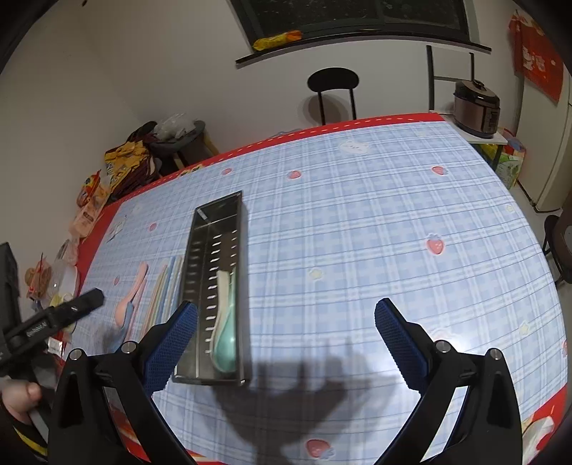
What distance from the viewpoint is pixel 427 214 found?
263mm

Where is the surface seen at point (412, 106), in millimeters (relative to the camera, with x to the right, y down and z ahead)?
(768, -791, 983)

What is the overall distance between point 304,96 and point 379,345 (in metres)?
1.213

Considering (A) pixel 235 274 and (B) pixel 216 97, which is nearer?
(A) pixel 235 274

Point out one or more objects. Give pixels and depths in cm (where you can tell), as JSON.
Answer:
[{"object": "tray", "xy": [190, 272], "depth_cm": 29.8}, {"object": "green spoon", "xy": [225, 340], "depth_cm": 22.9}, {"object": "rice cooker", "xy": [477, 107]}, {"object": "black chair", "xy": [333, 86], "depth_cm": 81.8}]

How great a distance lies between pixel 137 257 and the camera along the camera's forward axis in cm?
41.5

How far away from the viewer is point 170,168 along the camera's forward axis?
1.050m

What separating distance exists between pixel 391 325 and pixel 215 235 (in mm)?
331

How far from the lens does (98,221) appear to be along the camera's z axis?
0.671 metres

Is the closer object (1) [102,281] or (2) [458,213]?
(2) [458,213]

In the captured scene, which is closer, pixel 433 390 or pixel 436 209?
pixel 433 390

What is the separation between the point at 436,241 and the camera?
0.236m

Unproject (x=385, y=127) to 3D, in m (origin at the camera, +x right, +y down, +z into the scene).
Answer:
(0.228, -0.250, 0.415)

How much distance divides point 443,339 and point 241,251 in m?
0.267

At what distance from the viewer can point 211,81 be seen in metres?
0.932

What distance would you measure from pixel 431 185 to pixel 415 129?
7.64 inches

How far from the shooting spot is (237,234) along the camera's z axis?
0.966ft

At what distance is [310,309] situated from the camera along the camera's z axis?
9.60 inches
